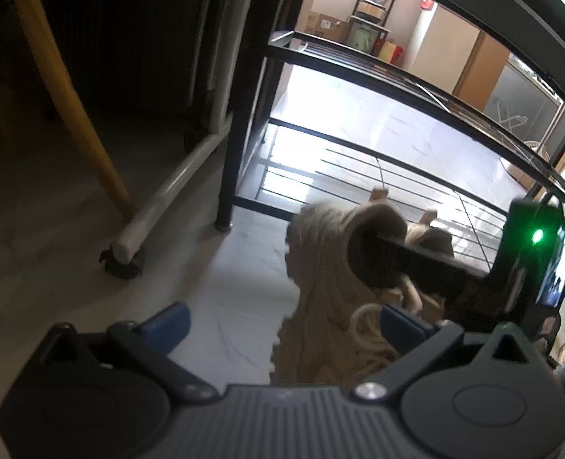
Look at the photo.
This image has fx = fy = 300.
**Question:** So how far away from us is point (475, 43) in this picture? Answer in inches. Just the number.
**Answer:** 70.9

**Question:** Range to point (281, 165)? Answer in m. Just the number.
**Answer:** 0.572

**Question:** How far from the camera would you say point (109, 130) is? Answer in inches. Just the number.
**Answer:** 20.7

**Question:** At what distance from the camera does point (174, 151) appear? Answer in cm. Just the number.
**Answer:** 52.4

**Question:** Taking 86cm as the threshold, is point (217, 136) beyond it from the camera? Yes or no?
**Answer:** No.

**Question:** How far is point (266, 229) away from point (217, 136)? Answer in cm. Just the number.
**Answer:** 17.5

